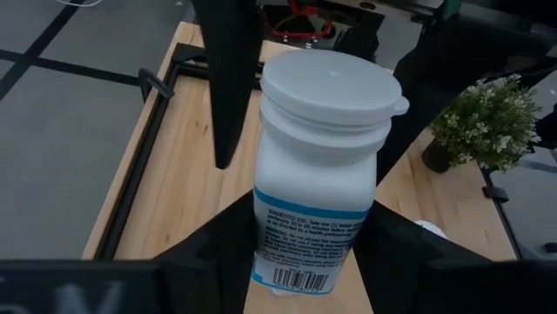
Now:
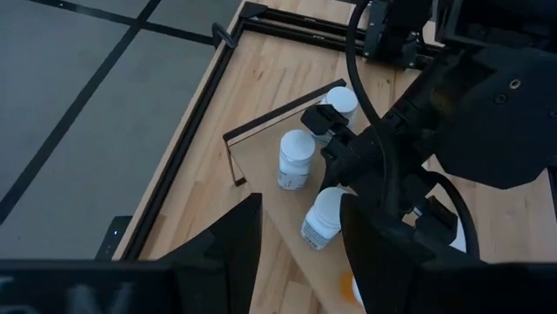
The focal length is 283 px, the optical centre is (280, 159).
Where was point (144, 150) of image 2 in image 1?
[44, 216]
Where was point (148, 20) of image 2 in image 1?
[41, 56]
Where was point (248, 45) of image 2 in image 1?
[186, 94]
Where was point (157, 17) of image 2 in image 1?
[52, 52]
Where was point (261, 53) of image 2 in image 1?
[203, 102]
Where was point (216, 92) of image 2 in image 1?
[152, 154]
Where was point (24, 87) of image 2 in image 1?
out of view
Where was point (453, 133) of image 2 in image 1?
moved
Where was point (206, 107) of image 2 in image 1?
[141, 175]
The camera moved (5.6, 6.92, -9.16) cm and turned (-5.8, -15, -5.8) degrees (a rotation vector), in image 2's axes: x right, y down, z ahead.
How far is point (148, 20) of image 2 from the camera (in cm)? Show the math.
Match in image 1: (41, 56)
Lens distortion: small
Corrected for the turn = (41, 56) rotated by (5.8, 15, 5.8) degrees = (151, 24)
Parallax in y = 24 - 20 = 4 px, too small to triangulate
Depth by eye ≈ 186.7 cm
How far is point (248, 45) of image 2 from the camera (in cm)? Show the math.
Match in image 1: (186, 94)
Lens distortion: small
Corrected for the turn = (186, 94) rotated by (5.8, 15, 5.8) degrees = (270, 61)
Parallax in x = 270 - 248 = 22 px
Pixels from centre = 270 - 280 = -10 px
Depth = (focal length · move right - pixels from centre · move ahead) / parallax = (283 · 5.6 - (-10) · (-9.16)) / 22 = (1584.8 - 91.6) / 22 = 1493.2 / 22 = 67.9 cm
